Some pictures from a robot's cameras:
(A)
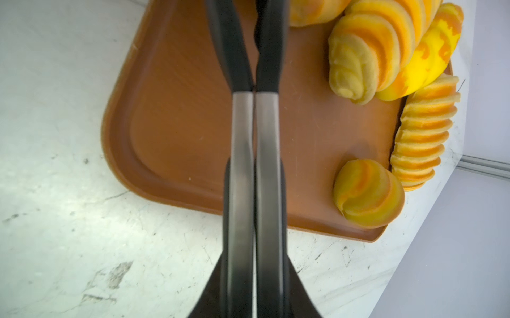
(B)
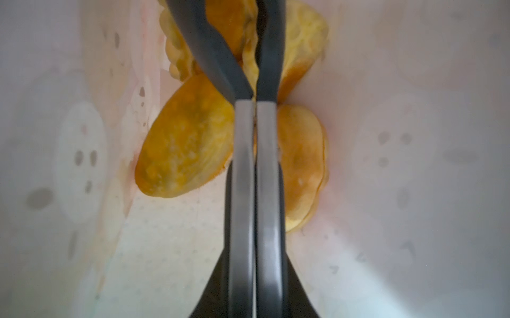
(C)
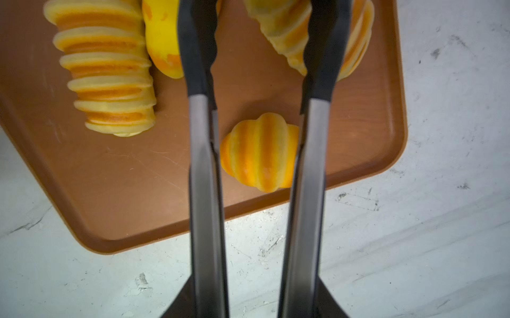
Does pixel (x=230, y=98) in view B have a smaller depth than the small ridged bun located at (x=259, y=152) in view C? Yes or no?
yes
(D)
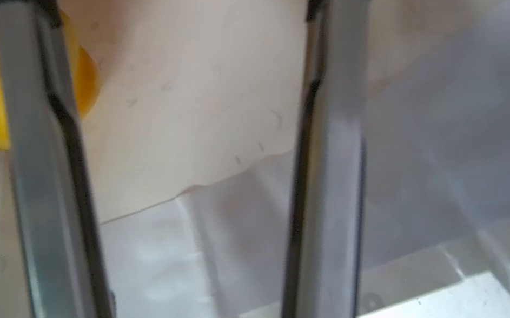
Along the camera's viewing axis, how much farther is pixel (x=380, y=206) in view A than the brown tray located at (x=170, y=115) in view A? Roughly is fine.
3 inches
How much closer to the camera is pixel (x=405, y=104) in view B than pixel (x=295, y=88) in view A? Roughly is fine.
1 inch
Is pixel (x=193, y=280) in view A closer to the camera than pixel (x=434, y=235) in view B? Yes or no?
no
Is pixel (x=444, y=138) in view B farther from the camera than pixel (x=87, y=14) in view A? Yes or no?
yes
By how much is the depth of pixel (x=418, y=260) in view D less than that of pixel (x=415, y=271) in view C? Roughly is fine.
2 inches
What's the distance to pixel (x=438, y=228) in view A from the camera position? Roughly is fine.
20 inches
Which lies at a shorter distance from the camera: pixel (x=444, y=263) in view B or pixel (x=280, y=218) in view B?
pixel (x=280, y=218) in view B
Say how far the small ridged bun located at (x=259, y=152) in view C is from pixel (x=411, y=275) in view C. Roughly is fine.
11 inches
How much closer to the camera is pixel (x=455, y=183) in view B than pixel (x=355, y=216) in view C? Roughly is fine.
5 inches
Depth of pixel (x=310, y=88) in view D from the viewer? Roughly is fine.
3 inches
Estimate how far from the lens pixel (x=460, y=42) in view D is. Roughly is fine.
6 inches
